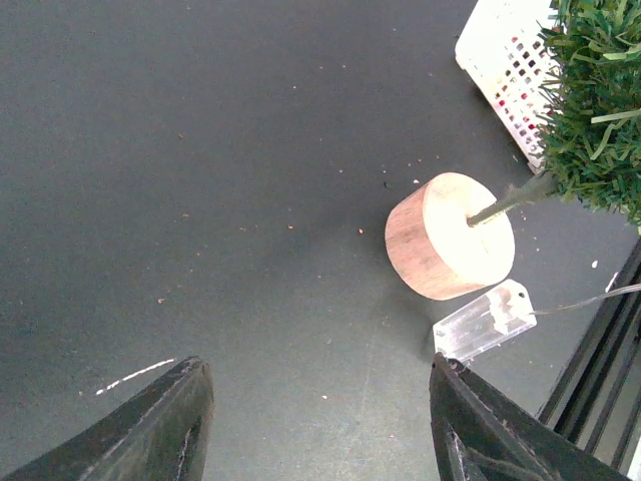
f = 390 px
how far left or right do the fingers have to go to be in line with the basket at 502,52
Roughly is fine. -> Roughly 7 in to the right.
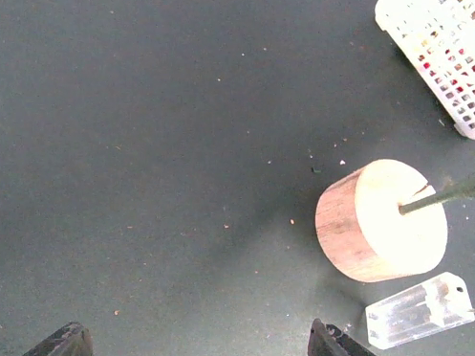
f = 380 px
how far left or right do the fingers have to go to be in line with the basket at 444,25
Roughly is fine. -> Roughly 10 in to the right.
